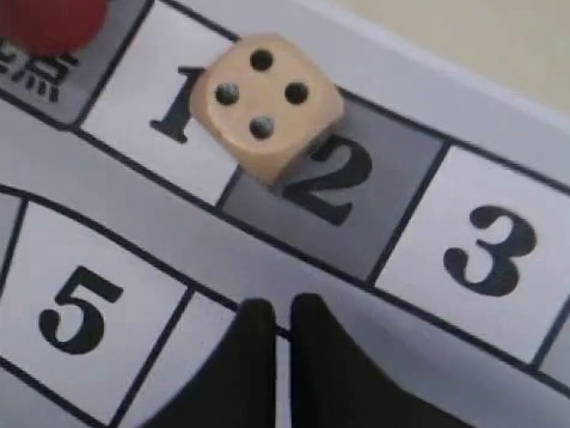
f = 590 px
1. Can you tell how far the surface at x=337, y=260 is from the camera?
Roughly 159mm.
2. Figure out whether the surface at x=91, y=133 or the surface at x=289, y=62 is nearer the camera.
It's the surface at x=289, y=62.
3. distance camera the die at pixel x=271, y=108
I'd say 136mm.
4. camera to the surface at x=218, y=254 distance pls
That's 161mm.
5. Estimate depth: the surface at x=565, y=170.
It's about 159mm away.
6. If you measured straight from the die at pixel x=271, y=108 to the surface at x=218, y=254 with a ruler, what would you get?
The distance is about 46mm.
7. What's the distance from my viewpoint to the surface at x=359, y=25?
About 166mm from the camera.
